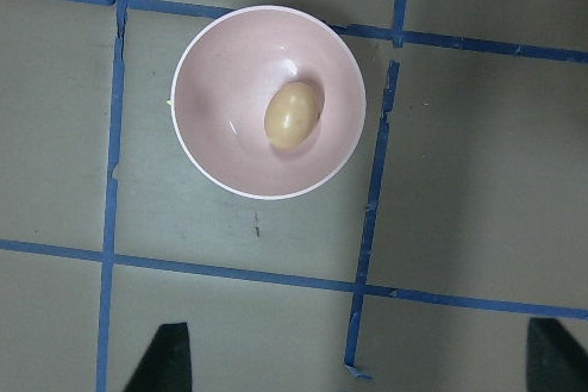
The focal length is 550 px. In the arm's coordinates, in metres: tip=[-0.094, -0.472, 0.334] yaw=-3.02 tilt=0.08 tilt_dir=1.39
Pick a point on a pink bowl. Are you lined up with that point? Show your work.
Pink bowl: at (256, 49)
Going straight down, the gripper lands at: (335, 140)
Gap right in the picture ≈ -0.066 m
Gap up in the picture ≈ 0.075 m
Picture right, in the arm's axes = (cos(yaw), sin(yaw)) = (cos(-3.02), sin(-3.02)) = (-0.993, -0.121)
Picture up, in the arm's axes = (-sin(yaw), cos(yaw)) = (0.121, -0.993)
Move = gap right · picture right + gap up · picture up = -0.066 · (-0.993, -0.121) + 0.075 · (0.121, -0.993) = (0.075, -0.066) m
Target = tip + move = (-0.094, -0.472) + (0.075, -0.066) = (-0.019, -0.538) m
Distance to move = √(0.075² + (-0.066)²) = 0.100 m
Lined up (within 0.02 m)? 0.100 ≥ 0.02, so no
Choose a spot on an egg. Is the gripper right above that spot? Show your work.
Egg: at (293, 111)
Going straight down, the gripper lands at: (335, 140)
Gap right in the picture ≈ -0.034 m
Gap up in the picture ≈ 0.023 m
Picture right, in the arm's axes = (cos(yaw), sin(yaw)) = (cos(-3.02), sin(-3.02)) = (-0.993, -0.121)
Picture up, in the arm's axes = (-sin(yaw), cos(yaw)) = (0.121, -0.993)
Move = gap right · picture right + gap up · picture up = -0.034 · (-0.993, -0.121) + 0.023 · (0.121, -0.993) = (0.037, -0.019) m
Target = tip + move = (-0.094, -0.472) + (0.037, -0.019) = (-0.057, -0.491) m
Distance to move = √(0.037² + (-0.019)²) = 0.042 m
Lined up (within 0.02 m)? 0.042 ≥ 0.02, so no
